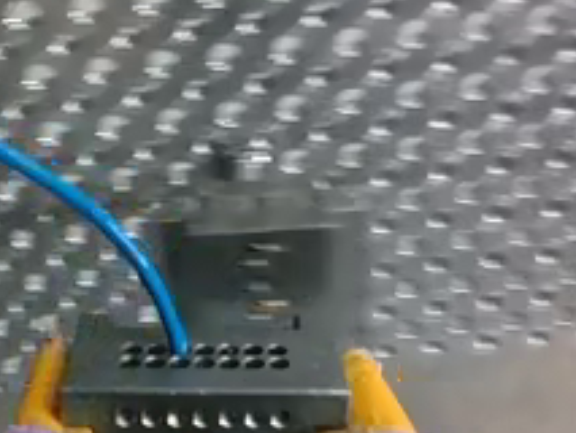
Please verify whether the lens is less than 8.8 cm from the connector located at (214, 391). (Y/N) N
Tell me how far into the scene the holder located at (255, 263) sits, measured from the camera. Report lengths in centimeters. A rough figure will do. 15 cm
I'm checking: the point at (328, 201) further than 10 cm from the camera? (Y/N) Y
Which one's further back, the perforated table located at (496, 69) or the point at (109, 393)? the perforated table located at (496, 69)
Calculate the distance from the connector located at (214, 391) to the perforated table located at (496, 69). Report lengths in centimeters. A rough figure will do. 19 cm
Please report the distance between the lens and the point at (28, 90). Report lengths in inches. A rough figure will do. 10 in
